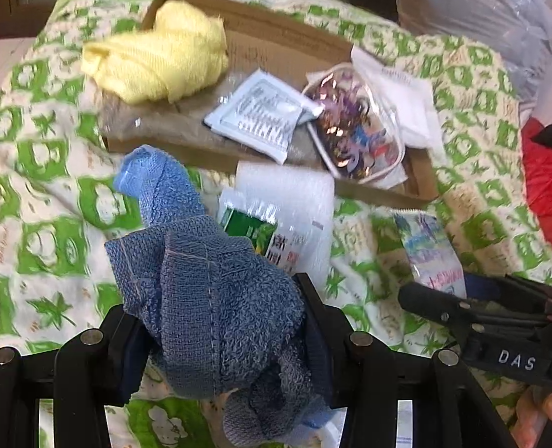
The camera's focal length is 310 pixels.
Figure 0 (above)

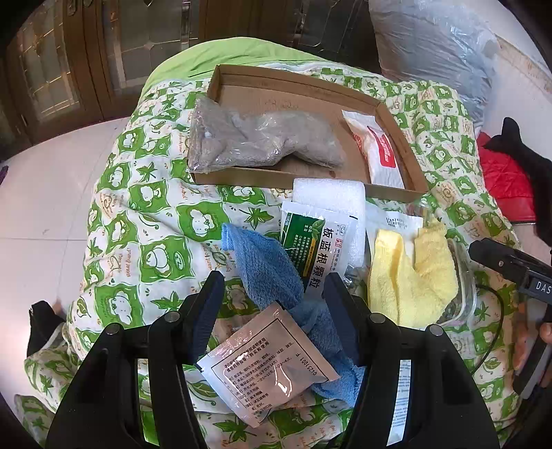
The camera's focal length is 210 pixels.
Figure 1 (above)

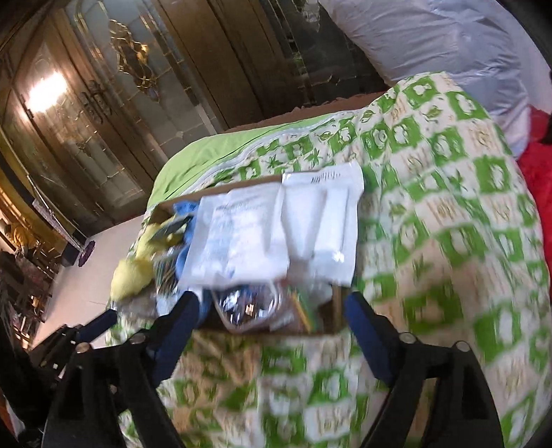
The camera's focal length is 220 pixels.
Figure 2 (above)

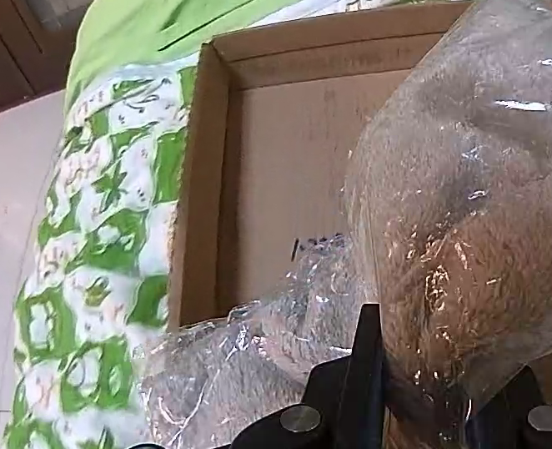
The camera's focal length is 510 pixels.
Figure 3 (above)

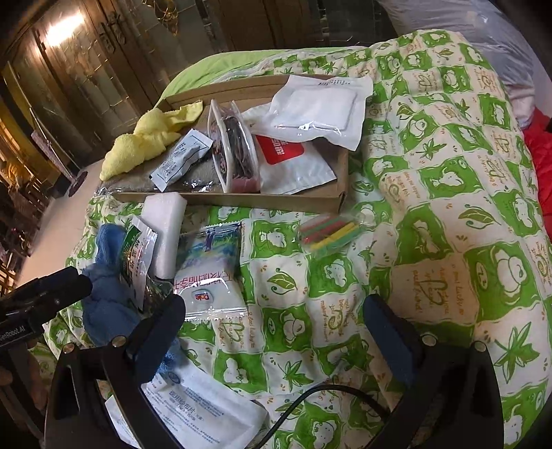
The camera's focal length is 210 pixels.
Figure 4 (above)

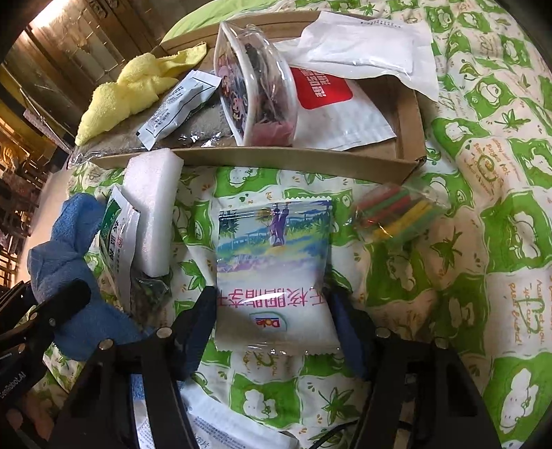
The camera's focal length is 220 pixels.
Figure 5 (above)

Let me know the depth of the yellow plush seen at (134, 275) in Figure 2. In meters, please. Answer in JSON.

{"value_m": 0.23}

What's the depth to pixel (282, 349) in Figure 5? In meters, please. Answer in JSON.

{"value_m": 0.10}

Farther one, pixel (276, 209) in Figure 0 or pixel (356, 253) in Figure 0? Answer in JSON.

{"value": "pixel (356, 253) in Figure 0"}

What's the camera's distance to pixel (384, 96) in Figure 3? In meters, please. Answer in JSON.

{"value_m": 0.24}

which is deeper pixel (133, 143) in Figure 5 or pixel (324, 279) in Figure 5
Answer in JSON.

{"value": "pixel (133, 143) in Figure 5"}

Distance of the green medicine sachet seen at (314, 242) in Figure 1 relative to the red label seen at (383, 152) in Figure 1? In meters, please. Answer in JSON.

{"value_m": 0.17}

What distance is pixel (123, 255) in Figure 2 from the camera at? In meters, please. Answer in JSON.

{"value_m": 1.23}

